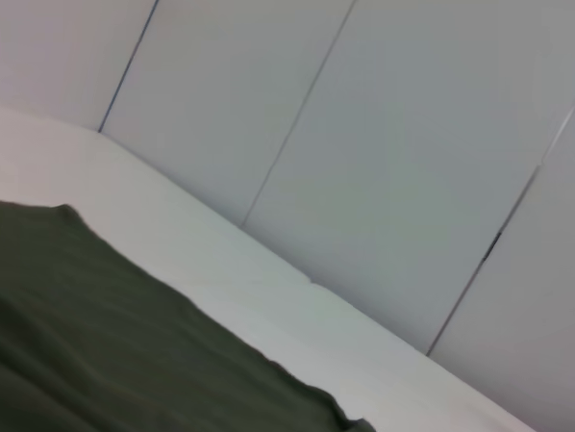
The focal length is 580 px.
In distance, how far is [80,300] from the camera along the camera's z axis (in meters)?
0.475

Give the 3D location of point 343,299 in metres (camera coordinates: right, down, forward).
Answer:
(0.090, 0.134, 0.937)

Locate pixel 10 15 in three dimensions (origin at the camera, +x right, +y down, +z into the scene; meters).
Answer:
(-0.444, -0.321, 0.945)

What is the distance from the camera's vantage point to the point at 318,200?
97.5 centimetres

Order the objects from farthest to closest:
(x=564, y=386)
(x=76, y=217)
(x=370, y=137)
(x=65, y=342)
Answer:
(x=370, y=137), (x=564, y=386), (x=76, y=217), (x=65, y=342)

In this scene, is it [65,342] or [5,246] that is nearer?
[65,342]

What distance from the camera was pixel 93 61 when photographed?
1.101 meters

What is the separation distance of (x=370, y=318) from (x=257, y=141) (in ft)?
1.221

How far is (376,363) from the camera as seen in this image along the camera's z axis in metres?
0.705

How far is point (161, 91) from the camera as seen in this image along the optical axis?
1137mm

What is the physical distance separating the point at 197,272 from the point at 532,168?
1.599ft

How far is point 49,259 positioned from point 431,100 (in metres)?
0.614

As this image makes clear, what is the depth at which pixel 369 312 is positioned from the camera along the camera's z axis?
916 mm

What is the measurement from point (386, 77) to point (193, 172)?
39.2 centimetres

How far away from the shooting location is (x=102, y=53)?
3.636ft

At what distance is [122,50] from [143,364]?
0.855 meters

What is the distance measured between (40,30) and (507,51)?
2.459 feet

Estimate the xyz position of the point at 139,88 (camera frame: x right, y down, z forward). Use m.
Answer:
(-0.291, -0.251, 1.161)

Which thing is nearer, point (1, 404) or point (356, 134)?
point (1, 404)

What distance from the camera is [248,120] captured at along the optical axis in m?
1.048

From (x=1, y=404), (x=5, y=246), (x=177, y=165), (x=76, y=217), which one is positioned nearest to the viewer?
(x=1, y=404)

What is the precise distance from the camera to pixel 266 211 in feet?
3.339

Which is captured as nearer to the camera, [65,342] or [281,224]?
[65,342]
